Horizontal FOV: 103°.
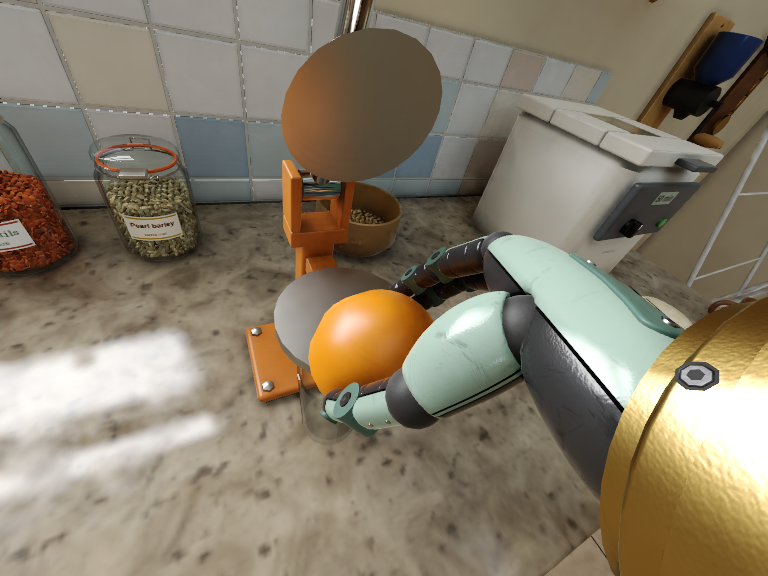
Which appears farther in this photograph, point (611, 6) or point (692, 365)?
point (611, 6)

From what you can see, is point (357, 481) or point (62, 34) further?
point (62, 34)

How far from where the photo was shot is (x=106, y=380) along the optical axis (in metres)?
0.312

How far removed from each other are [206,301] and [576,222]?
578 millimetres

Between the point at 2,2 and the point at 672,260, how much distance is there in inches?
89.43

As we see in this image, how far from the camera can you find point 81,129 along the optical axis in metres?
0.428

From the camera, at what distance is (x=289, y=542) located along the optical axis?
0.251 m

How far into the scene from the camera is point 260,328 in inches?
14.81

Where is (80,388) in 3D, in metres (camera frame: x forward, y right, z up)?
(0.302, -0.298, -0.099)

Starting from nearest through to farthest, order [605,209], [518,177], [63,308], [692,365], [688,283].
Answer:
[692,365] → [63,308] → [605,209] → [518,177] → [688,283]

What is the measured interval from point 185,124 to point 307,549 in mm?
570

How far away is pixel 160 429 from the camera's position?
0.290 m

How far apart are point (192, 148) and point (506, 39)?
2.017 feet

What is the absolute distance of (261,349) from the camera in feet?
1.179

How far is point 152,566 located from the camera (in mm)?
226

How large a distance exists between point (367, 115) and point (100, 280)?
0.444 metres

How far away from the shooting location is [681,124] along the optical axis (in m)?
1.049

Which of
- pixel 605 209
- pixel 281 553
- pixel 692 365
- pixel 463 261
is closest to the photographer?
pixel 692 365

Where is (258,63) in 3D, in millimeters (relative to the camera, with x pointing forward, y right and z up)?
(460, -188, 336)

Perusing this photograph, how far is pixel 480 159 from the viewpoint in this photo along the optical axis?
771 millimetres

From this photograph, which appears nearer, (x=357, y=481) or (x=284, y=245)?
(x=357, y=481)

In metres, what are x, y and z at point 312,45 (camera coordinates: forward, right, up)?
(0.472, -0.110, 0.373)

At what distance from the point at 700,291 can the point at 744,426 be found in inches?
82.98
